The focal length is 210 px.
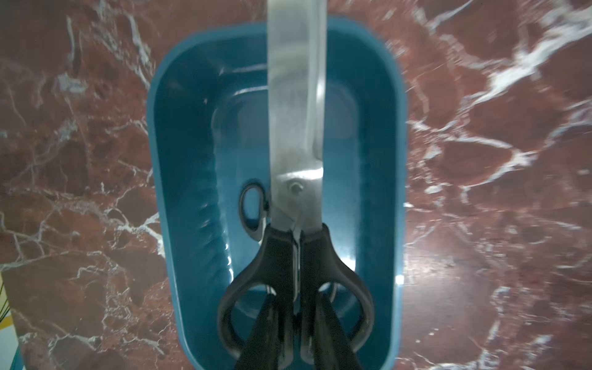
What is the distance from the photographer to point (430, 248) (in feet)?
0.653

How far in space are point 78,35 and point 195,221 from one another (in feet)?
0.680

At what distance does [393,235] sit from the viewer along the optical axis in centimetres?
13.7

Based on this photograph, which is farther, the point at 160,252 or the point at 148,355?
the point at 148,355

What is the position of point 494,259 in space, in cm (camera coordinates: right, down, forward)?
(18.8, 6.7, 19.5)

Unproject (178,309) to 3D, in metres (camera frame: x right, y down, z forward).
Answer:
(-0.088, 0.088, 0.155)

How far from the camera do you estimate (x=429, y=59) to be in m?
0.175

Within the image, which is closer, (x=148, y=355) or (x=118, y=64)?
(x=118, y=64)

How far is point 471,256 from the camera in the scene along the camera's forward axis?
0.645 feet

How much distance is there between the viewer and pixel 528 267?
0.193 m

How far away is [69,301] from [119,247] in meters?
0.102

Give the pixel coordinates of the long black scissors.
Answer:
[294,128]

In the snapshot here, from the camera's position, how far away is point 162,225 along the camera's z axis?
0.479 feet

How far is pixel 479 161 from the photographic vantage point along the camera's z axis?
18.3 cm

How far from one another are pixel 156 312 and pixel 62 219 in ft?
0.474

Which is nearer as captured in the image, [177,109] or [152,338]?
[177,109]

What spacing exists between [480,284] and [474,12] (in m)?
0.226

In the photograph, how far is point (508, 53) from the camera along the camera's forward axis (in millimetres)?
169
